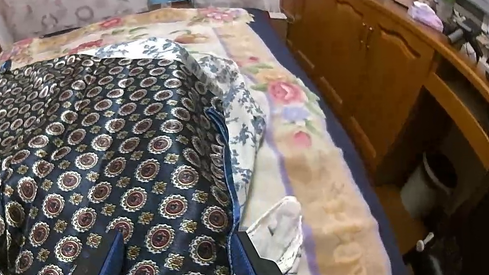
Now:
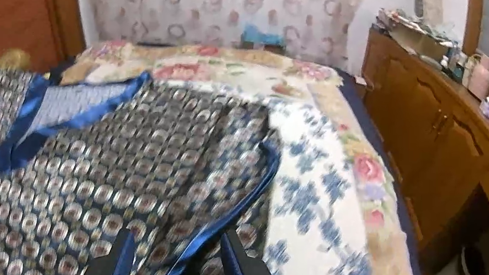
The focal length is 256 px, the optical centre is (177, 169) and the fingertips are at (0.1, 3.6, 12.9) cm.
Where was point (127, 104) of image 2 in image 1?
out of view
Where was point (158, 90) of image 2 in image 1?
[13, 74]
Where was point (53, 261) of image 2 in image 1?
out of view
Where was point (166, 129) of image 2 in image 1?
[8, 106]
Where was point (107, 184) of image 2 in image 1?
out of view
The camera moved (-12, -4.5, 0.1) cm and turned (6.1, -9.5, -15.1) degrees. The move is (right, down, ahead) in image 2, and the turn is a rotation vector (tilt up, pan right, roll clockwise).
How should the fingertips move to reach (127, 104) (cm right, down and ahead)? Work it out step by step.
Match in image 1: out of view, so can't triangulate
Depth by eye ≈ 32.4 cm
Right of the camera ≈ -6.6 cm
Down from the camera ≈ -8.5 cm
Offset = (right, down, depth) - fingertips = (-6.6, -8.5, 32.4) - (0.1, 3.6, 12.9) = (-6.7, -12.1, 19.5) cm
Would the fingertips close on that exact spot? no
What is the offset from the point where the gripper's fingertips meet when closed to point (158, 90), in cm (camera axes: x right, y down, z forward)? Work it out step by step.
Match in image 1: (13, 74)
Lens distortion: too large to triangulate
Depth by eye ≈ 34.2 cm
Right of the camera ≈ -2.6 cm
Down from the camera ≈ -11.0 cm
Offset = (right, down, depth) - fingertips = (-2.6, -11.0, 34.2) - (0.1, 3.6, 12.9) = (-2.7, -14.6, 21.3) cm
Would the fingertips close on that exact spot? no
